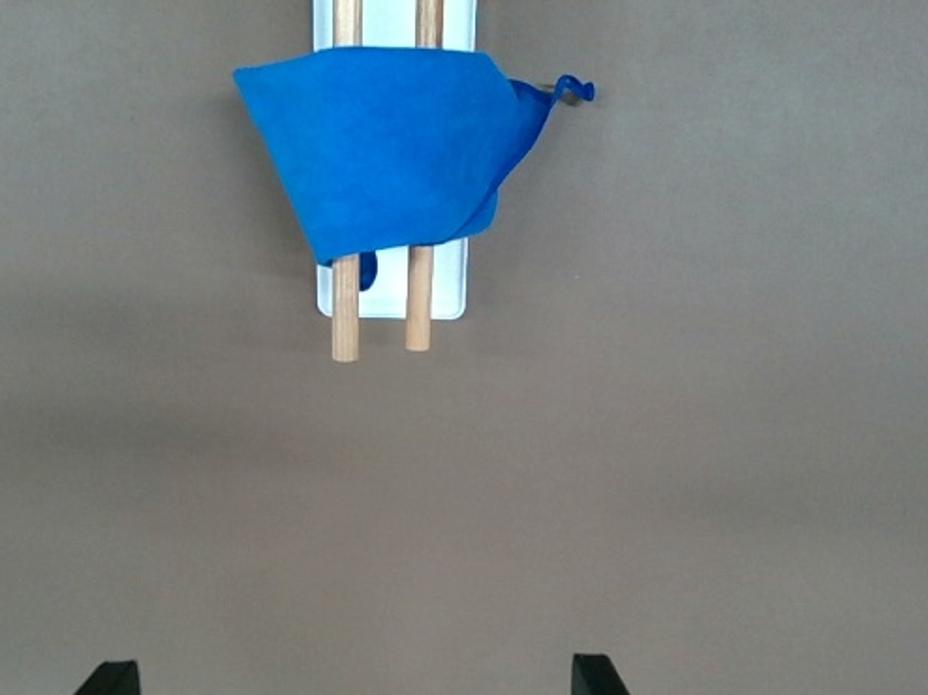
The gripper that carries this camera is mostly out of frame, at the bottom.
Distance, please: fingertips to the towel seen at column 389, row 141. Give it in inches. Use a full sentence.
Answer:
Measured from the fingertips, the towel seen at column 389, row 141 is 10.9 in away.
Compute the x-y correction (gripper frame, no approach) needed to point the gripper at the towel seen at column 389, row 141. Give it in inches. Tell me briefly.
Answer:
The gripper should go 0.1 in right and 6.7 in up.
